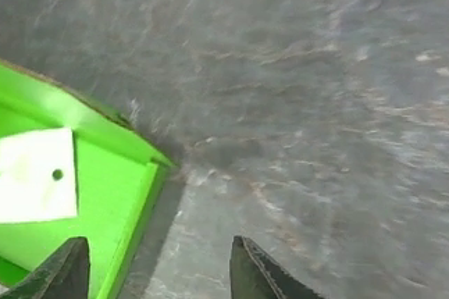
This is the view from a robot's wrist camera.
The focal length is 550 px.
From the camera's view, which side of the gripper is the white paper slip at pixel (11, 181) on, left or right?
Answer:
Left
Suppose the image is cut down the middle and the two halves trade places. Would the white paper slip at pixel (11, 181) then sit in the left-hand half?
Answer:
No
